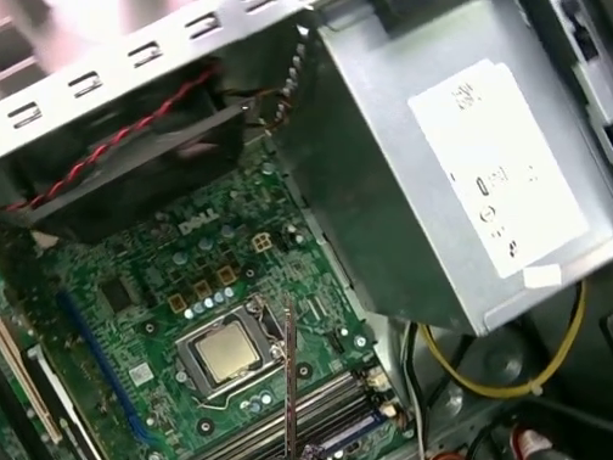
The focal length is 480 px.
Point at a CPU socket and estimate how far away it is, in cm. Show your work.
Location: (225, 355)
Edges: (189, 374), (278, 327)
Span in the image = √((278 − 189)² + (374 − 327)²) = 101 px
Real span ≈ 6.6 cm
Distance from the camera = focal length × real span ÷ span in the image = 480 × 6.6 ÷ 101 = 31.4 cm
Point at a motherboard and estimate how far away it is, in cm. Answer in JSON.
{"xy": [121, 360], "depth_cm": 31.5}
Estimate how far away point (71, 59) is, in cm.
31.7
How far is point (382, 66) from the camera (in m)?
0.184
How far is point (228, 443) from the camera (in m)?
0.318
